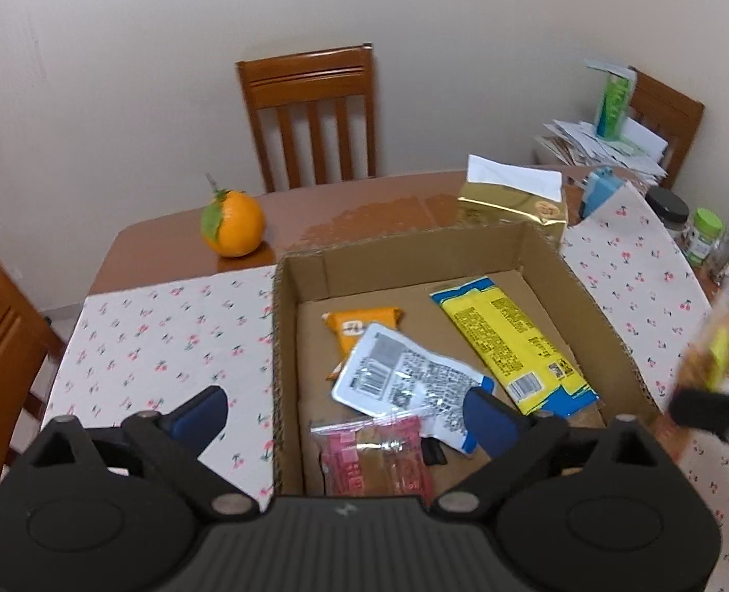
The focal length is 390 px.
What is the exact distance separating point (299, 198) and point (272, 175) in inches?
24.68

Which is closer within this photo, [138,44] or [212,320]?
[212,320]

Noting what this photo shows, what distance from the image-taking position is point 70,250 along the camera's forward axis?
122.2 centimetres

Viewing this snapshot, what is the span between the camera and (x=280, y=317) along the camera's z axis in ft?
0.963

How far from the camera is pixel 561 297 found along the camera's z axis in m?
0.323

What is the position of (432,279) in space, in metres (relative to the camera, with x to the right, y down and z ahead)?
(0.069, -0.017, 0.391)

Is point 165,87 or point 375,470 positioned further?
point 165,87

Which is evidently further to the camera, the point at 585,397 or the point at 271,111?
the point at 271,111

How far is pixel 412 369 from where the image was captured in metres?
0.279

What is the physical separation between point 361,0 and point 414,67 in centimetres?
27.3

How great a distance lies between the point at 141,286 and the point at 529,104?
1316 millimetres

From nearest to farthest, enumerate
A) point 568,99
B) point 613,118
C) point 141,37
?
point 141,37 → point 613,118 → point 568,99

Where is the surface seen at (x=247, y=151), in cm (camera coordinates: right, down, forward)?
(-37.2, -46.8, 113.5)

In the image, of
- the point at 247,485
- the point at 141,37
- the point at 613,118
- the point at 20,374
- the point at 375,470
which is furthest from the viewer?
the point at 613,118

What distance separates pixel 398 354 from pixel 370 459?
86mm

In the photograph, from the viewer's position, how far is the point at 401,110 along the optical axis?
113.3 centimetres

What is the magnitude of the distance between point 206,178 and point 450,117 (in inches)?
33.12

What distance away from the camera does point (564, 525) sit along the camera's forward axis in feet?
0.162

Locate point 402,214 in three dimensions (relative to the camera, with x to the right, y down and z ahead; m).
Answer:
(0.052, -0.110, 0.514)

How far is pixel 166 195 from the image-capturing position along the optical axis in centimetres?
117.3

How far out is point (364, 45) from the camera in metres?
0.926

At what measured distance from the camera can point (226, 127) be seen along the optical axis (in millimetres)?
1065

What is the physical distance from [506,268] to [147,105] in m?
1.135
